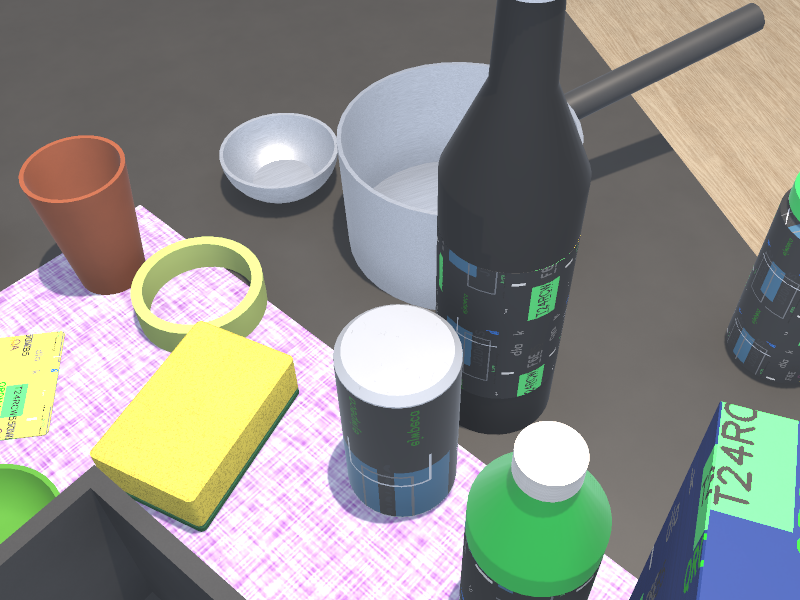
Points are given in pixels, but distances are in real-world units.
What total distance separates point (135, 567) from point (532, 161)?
290 millimetres

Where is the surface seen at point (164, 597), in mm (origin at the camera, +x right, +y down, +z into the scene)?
(-125, 158, 454)

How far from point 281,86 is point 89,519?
1.635 ft

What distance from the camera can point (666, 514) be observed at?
50.3 cm

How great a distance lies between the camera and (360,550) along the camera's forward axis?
1.609ft

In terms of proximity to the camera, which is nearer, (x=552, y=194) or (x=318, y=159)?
(x=552, y=194)

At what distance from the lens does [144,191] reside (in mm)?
701

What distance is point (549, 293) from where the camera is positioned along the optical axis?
0.448 m

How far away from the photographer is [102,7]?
892mm

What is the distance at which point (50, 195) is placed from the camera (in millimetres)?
594

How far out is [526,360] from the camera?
1.595 ft

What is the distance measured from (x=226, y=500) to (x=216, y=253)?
0.196m

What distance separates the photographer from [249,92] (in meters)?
0.788

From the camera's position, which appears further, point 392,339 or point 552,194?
point 392,339

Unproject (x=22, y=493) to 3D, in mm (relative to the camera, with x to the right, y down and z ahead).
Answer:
(-223, 114, 505)

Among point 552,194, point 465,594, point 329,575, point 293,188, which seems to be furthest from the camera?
point 293,188

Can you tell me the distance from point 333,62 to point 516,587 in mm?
581
